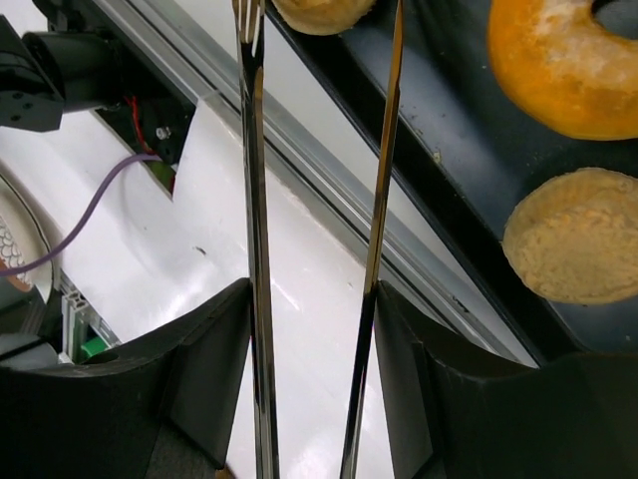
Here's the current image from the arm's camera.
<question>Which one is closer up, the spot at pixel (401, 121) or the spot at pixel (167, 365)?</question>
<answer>The spot at pixel (167, 365)</answer>
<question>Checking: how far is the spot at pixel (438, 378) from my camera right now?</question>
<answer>About 6.3 centimeters</answer>
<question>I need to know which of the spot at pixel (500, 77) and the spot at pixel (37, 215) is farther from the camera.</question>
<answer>The spot at pixel (37, 215)</answer>
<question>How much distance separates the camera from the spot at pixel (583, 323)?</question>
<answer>About 21.8 centimeters</answer>
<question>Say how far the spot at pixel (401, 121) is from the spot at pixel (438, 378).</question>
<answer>About 19.1 centimeters</answer>
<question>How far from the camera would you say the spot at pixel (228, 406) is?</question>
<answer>About 11.3 centimeters</answer>
